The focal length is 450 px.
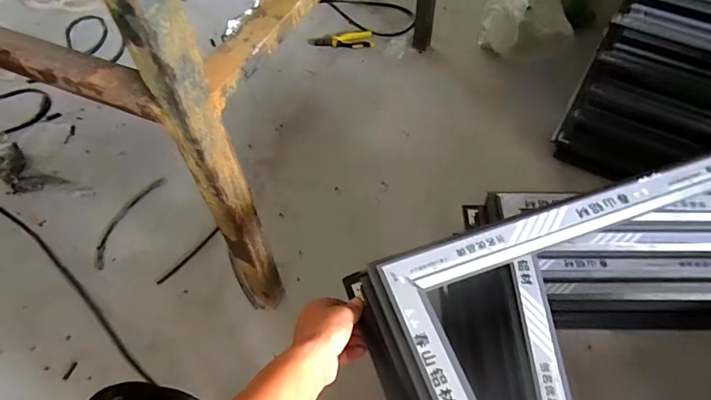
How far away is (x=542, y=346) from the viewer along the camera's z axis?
51.6 centimetres

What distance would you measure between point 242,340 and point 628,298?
0.754m

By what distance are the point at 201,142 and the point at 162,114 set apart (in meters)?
0.053

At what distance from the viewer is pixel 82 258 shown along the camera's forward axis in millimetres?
1047

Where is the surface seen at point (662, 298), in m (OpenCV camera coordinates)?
(0.552, 0.177, 0.818)

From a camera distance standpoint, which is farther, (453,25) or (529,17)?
(453,25)

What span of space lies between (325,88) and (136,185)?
595 millimetres

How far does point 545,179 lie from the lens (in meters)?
1.083

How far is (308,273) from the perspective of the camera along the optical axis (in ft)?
3.373

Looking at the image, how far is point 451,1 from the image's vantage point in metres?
1.568

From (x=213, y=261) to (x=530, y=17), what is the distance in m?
1.063

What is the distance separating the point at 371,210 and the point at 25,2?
144.3 cm

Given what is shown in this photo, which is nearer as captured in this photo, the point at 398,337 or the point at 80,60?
the point at 398,337

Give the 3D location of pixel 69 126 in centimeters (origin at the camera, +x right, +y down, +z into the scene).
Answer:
(-80.5, -20.7, 127.8)

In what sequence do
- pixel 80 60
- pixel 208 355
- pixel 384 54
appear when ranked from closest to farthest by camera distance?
pixel 80 60, pixel 208 355, pixel 384 54

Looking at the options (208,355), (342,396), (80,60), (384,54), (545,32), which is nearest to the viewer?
(80,60)

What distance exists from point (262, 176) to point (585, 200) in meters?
0.830

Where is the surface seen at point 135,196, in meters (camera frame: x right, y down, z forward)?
(-0.546, -0.009, 1.128)

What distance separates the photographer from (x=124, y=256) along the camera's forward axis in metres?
1.059

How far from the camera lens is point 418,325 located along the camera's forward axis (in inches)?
17.96

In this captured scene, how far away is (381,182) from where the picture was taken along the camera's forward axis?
115.5 cm

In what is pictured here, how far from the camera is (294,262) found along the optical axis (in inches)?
40.88
